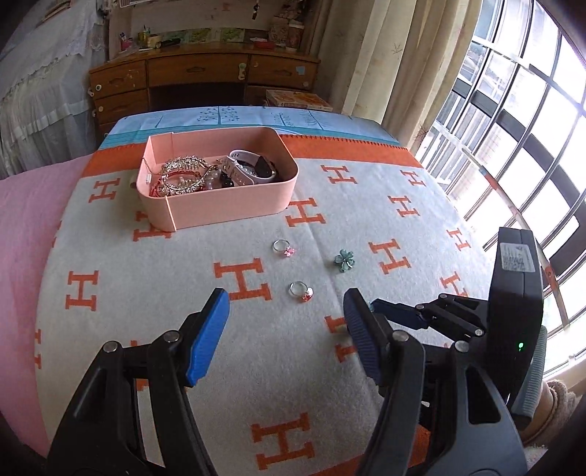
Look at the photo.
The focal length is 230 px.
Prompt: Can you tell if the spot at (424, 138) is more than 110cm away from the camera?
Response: nope

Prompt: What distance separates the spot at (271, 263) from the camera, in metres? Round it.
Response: 0.22

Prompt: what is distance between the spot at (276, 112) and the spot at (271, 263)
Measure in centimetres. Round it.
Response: 38

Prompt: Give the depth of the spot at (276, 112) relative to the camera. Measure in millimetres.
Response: 455

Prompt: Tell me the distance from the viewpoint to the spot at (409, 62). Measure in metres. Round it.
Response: 0.42

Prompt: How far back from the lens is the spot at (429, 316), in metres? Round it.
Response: 0.16

